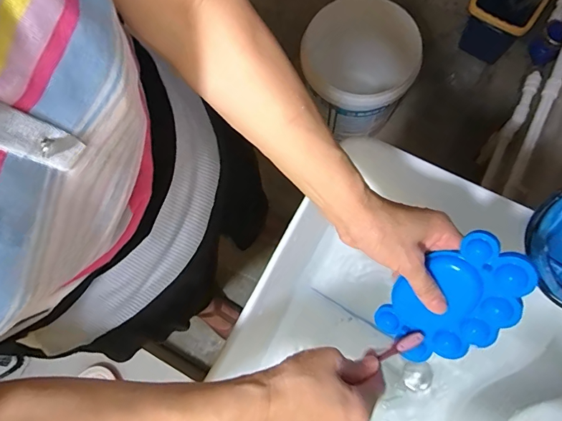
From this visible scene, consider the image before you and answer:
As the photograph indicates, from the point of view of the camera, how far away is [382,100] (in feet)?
3.728

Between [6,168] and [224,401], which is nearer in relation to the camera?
[6,168]

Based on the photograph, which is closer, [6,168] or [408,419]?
[6,168]

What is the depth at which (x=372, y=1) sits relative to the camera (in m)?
1.142

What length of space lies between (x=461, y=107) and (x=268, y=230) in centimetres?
84.0

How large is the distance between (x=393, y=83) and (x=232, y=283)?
809mm

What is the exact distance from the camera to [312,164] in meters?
0.350

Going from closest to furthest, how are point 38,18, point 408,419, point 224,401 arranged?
point 38,18
point 224,401
point 408,419

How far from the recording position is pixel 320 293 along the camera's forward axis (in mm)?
553

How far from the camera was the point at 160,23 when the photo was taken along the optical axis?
0.297 metres

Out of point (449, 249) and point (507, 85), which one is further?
point (507, 85)

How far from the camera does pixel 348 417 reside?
344 mm

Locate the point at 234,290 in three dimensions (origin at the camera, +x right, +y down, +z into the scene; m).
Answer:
(-0.144, 0.248, 1.302)

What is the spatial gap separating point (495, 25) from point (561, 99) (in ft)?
1.111

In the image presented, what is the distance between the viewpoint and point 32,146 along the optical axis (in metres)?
0.215

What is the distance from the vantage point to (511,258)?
0.350m

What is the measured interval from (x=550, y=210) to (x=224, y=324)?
3.044 ft

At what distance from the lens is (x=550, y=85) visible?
0.974m

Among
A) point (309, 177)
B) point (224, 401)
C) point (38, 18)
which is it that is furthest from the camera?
point (309, 177)

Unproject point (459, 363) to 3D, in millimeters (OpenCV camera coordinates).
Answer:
(219, 187, 514)

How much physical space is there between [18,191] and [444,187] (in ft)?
1.422

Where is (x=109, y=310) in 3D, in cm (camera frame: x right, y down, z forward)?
(-15.6, 9.1, 38.1)

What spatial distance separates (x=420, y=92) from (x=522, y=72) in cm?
35.5
